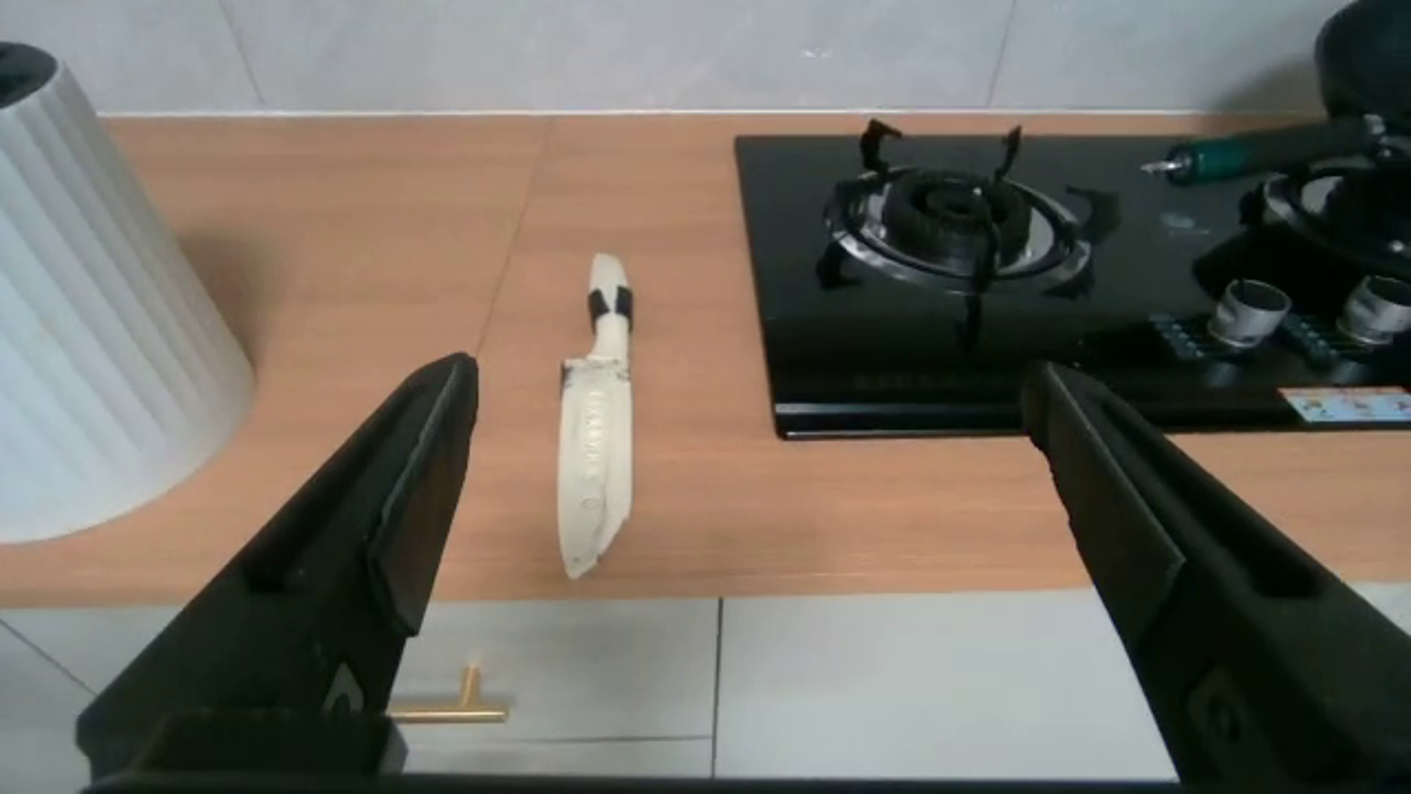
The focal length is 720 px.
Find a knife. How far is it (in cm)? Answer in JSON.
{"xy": [596, 422], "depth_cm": 41.6}
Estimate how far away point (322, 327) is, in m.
0.49
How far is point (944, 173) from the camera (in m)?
0.59
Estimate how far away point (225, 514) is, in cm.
38.3
